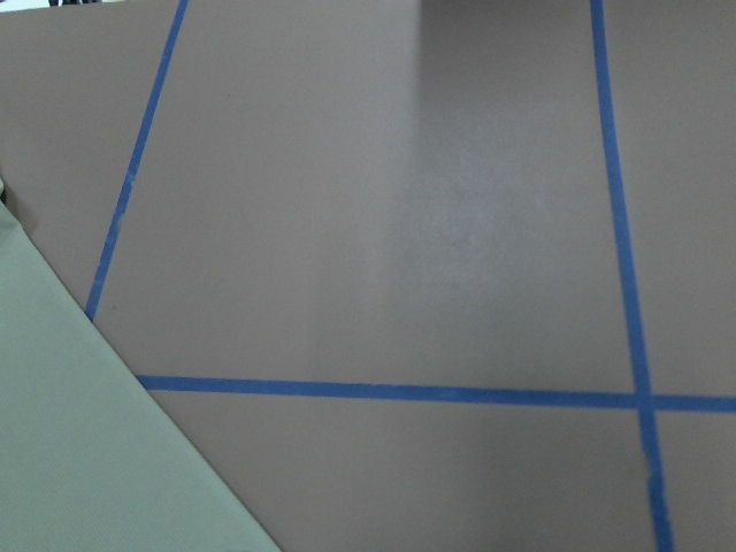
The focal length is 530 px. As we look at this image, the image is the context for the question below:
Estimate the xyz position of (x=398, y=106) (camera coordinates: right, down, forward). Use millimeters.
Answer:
(25, -143, 452)

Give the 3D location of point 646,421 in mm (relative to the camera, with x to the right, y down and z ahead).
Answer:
(171, 91, 327)

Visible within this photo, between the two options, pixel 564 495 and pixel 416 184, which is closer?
pixel 564 495

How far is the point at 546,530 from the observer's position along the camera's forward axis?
312 mm

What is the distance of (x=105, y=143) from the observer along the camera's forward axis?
1.599 ft

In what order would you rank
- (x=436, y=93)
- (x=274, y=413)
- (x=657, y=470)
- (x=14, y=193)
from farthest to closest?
(x=14, y=193)
(x=436, y=93)
(x=274, y=413)
(x=657, y=470)

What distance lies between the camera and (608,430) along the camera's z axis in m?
0.33

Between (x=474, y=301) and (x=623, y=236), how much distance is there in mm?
116

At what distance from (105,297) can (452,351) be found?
27.5 cm

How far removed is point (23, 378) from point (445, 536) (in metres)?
0.33

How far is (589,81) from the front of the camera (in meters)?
0.43

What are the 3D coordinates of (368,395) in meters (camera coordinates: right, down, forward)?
(-0.001, 0.082, 0.359)

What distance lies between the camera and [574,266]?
1.223 ft

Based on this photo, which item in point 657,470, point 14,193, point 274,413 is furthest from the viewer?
point 14,193

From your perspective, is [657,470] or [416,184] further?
[416,184]

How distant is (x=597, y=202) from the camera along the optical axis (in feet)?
1.27

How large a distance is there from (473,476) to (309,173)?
26.2 centimetres

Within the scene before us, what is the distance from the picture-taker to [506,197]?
1.320 ft

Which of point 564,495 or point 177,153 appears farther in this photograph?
point 177,153

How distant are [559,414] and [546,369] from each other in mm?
29

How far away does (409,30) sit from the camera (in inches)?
19.07

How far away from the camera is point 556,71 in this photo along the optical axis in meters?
0.44

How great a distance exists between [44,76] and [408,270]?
1.426 ft
